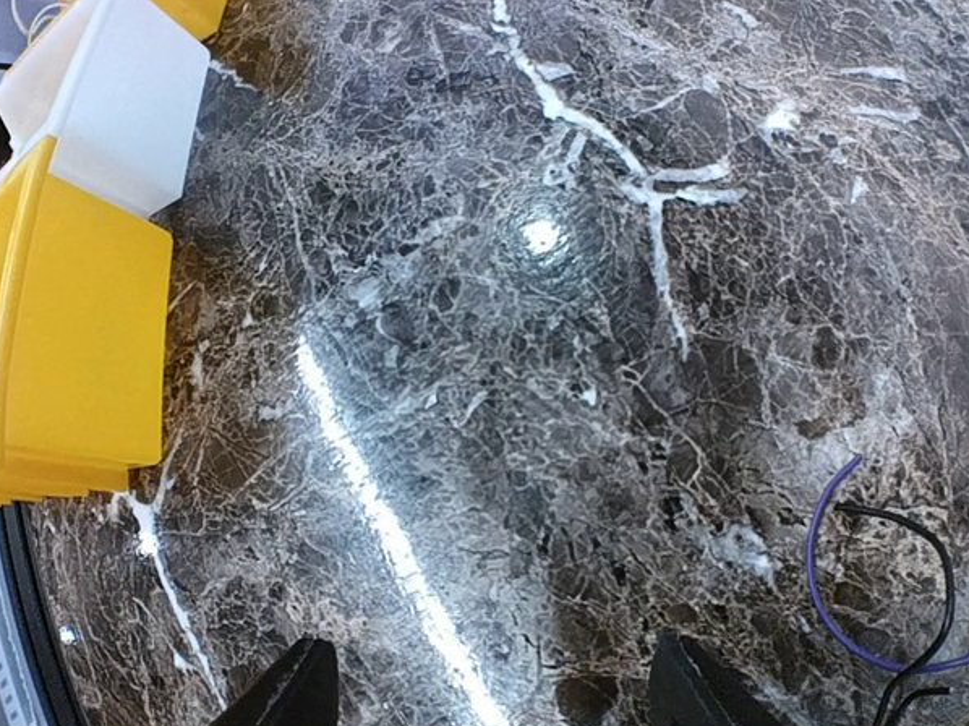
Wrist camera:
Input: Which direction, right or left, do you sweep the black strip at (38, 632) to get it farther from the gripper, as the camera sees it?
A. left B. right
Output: A.
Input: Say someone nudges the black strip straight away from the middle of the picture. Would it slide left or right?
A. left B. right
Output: A.
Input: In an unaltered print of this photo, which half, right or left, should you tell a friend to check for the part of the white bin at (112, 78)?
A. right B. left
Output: B.
